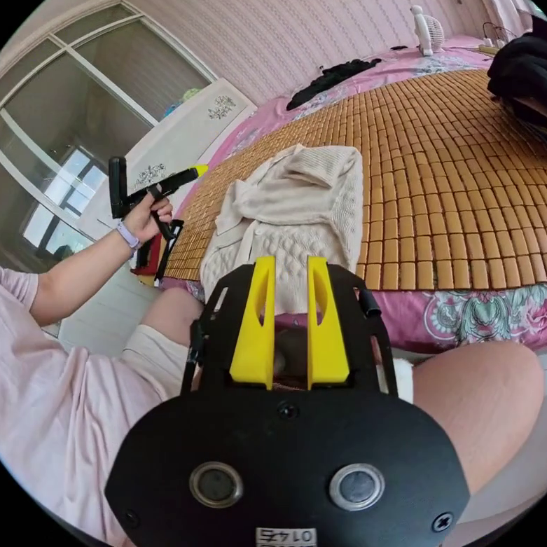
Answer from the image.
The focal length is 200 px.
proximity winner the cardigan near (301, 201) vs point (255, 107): cardigan near (301, 201)
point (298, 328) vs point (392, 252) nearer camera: point (392, 252)
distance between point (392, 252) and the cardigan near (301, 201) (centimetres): 23.5
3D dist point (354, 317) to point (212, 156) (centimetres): 170.8
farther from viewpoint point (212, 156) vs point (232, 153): point (212, 156)
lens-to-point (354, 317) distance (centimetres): 7.7
